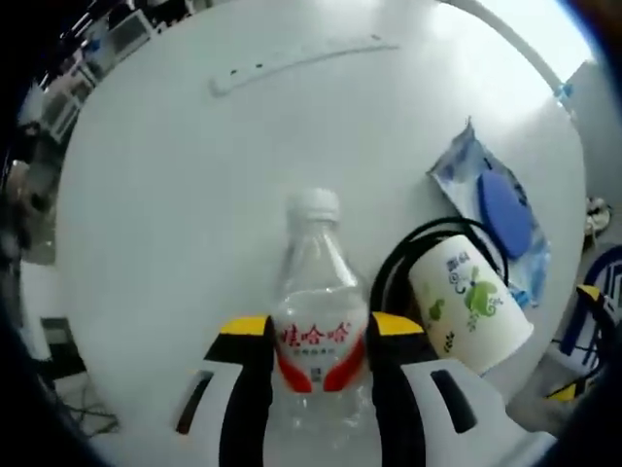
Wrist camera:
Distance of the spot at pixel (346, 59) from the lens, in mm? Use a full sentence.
The camera is separated from the spot at pixel (346, 59) by 197 millimeters.
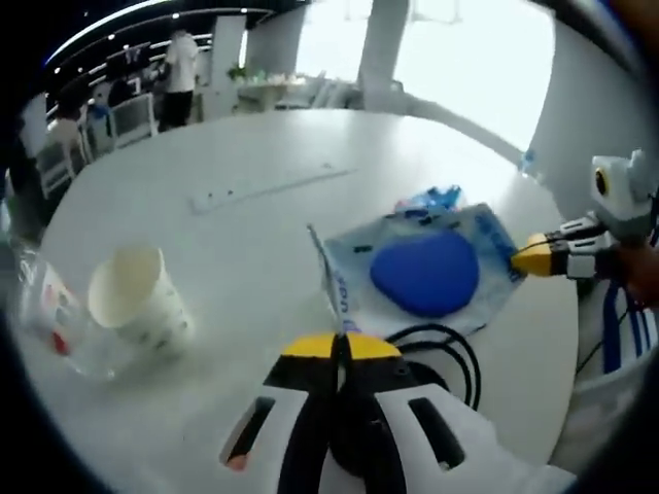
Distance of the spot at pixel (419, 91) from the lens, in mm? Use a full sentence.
The camera is separated from the spot at pixel (419, 91) by 1872 millimeters.
